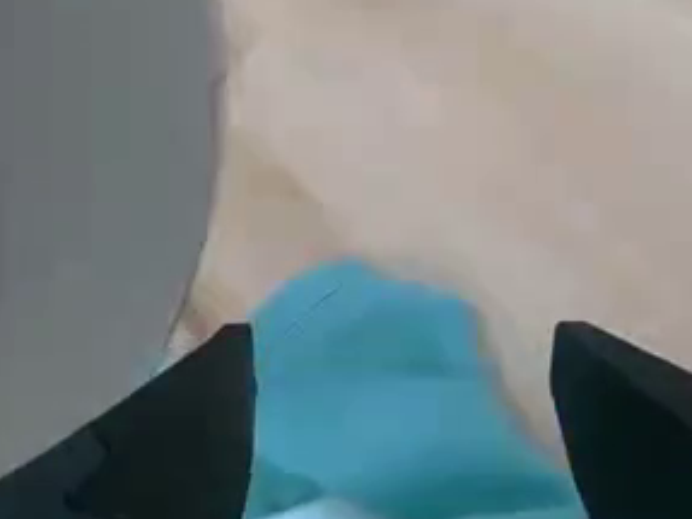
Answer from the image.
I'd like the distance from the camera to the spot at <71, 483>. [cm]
6.3 centimetres
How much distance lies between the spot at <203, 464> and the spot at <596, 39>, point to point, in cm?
20.9 centimetres
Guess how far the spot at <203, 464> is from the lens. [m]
0.077 metres
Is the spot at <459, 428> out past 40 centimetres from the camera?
No
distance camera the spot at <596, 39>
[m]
0.242 metres
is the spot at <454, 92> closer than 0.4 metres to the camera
Yes
